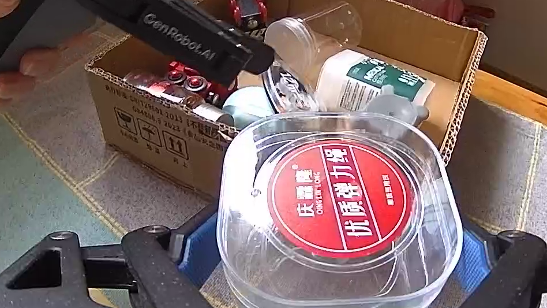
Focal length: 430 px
In this photo, the way the red round label at <342, 200> must go, left or right, to reach the cardboard box at <165, 137> is left.
The depth of the red round label at <342, 200> relative to the cardboard box at <165, 137>, from the camera's perspective: closer.
